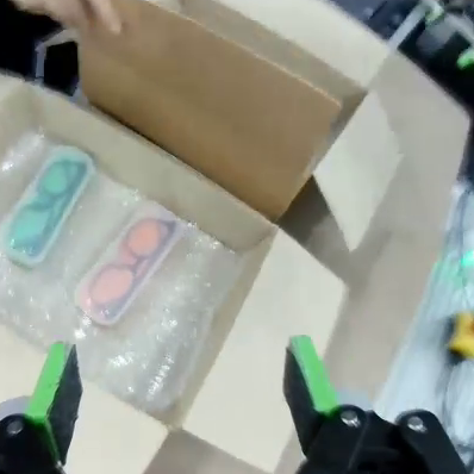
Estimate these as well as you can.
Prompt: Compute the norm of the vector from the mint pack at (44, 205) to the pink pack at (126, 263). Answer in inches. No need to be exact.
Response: Estimated: 5 inches.

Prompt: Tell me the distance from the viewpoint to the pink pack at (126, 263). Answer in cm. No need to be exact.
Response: Roughly 54 centimeters.

